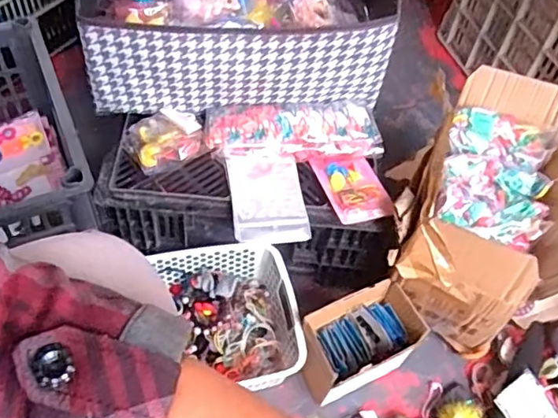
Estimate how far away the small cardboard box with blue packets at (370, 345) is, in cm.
75.2
